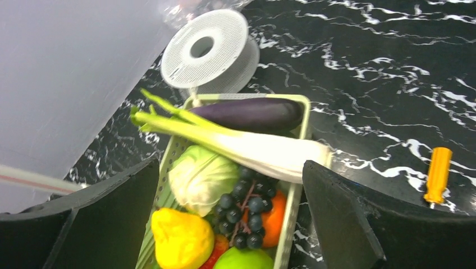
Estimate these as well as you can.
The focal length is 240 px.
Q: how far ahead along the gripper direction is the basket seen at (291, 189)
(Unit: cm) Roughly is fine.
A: 5 centimetres or so.
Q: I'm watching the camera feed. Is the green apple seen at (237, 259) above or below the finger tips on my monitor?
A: The green apple seen at (237, 259) appears below the finger tips in the picture.
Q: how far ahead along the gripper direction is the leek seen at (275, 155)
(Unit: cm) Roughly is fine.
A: 6 centimetres or so.
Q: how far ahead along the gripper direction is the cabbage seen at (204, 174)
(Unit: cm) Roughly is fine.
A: 7 centimetres or so.
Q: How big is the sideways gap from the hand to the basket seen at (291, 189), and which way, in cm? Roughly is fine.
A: 7 centimetres to the right, approximately.
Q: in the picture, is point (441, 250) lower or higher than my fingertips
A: In the picture, point (441, 250) appears lower than the fingertips.
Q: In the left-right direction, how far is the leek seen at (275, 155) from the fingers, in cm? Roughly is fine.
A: 4 centimetres to the right or so.
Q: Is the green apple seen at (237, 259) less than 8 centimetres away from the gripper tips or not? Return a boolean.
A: false
